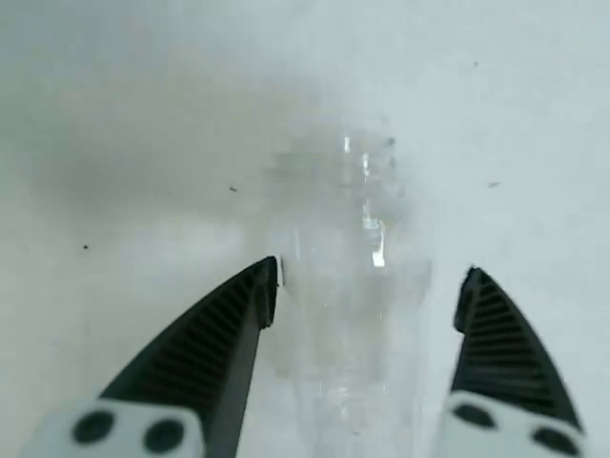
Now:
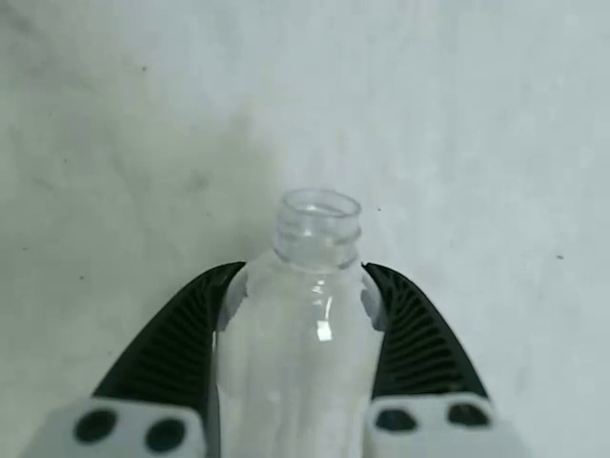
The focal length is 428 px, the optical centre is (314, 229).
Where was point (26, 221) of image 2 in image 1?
out of view
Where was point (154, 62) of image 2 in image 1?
out of view
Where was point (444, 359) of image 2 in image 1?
on the gripper
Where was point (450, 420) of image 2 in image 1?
on the gripper
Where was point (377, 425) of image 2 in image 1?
on the gripper
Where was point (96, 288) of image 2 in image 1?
out of view
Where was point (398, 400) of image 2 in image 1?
on the gripper
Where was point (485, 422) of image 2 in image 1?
on the gripper
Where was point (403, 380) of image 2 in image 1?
on the gripper
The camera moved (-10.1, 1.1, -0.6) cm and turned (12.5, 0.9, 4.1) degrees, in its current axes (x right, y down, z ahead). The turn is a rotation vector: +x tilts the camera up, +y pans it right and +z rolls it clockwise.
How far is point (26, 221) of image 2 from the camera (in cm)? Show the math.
Match in image 1: out of view, so can't triangulate
Depth ≈ 12.8 cm
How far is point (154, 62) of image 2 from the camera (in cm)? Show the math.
Match in image 1: out of view, so can't triangulate
Depth ≈ 12.0 cm
